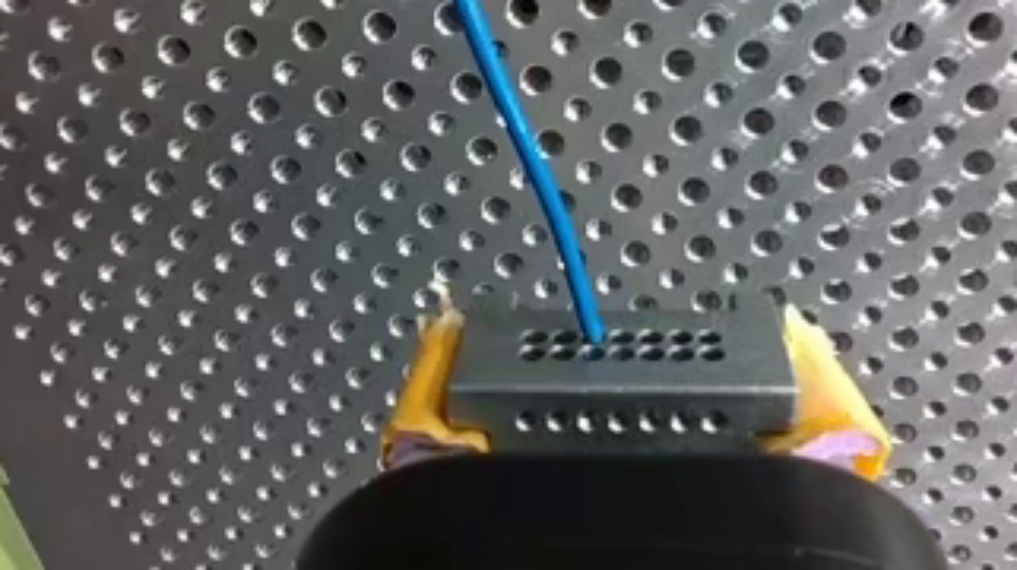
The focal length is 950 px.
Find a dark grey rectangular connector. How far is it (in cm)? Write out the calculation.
Location: (682, 387)
Edge pixels: (450, 383), (789, 375)
Size in the image = √((789 - 450)² + (383 - 375)²) = 339 px
Physical size ≈ 4.0 cm
Distance from the camera = focal length · physical size / size in the image = 950 · 4.0 / 339 = 11.2 cm
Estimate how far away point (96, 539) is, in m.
0.378
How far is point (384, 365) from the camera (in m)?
0.322
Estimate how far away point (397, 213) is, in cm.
29.2
